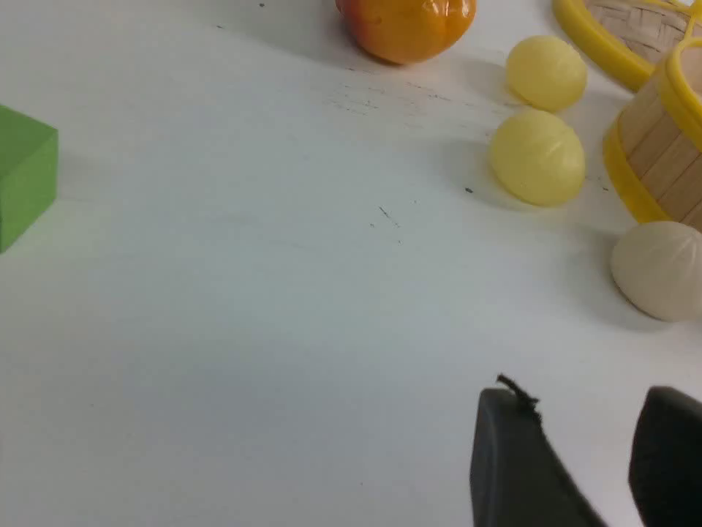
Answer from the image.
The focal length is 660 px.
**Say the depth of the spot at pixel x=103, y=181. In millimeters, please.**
266 millimeters

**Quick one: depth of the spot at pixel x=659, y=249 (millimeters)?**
317 millimeters

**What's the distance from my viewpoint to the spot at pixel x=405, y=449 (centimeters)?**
23.2 centimeters

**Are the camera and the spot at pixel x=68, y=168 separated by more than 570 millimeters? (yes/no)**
no

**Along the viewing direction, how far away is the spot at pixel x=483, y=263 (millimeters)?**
315 millimeters

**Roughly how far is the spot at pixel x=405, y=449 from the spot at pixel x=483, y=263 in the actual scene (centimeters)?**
11.5 centimeters

